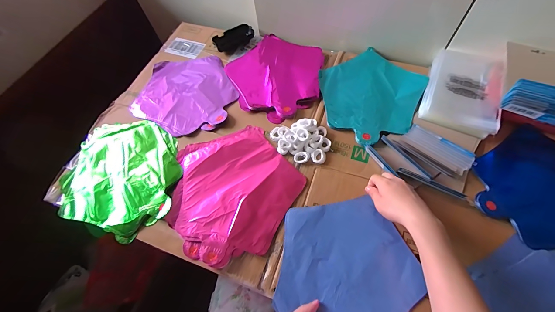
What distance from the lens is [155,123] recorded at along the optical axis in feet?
1.927

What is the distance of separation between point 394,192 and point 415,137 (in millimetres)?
171

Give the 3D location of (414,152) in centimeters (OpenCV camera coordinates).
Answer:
(26.1, -0.7, 49.3)

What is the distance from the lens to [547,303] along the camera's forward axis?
389 millimetres

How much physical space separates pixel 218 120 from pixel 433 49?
53.1 centimetres

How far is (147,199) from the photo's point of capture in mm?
498

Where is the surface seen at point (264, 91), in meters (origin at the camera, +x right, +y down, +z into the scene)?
(-0.031, -0.151, 0.600)

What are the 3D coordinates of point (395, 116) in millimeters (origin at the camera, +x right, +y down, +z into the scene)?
(249, -84, 544)

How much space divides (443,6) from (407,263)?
555 mm

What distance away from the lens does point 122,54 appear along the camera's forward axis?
2.963 ft

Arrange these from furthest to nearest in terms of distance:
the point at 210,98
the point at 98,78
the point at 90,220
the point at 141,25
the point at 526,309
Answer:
the point at 141,25 > the point at 98,78 > the point at 210,98 > the point at 90,220 > the point at 526,309

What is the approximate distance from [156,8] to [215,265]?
0.964 metres

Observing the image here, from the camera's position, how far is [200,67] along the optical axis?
669 mm

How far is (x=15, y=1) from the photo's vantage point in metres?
0.753

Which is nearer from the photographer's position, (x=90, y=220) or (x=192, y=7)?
(x=90, y=220)

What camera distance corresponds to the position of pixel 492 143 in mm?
516

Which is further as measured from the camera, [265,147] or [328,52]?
[328,52]

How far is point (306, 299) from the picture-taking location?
416mm

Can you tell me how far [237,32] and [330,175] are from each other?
0.480 meters

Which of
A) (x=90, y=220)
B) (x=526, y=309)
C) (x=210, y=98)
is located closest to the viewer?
(x=526, y=309)

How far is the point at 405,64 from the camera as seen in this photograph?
648mm

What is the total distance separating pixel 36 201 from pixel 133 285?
42.0 cm

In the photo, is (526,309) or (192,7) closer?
(526,309)
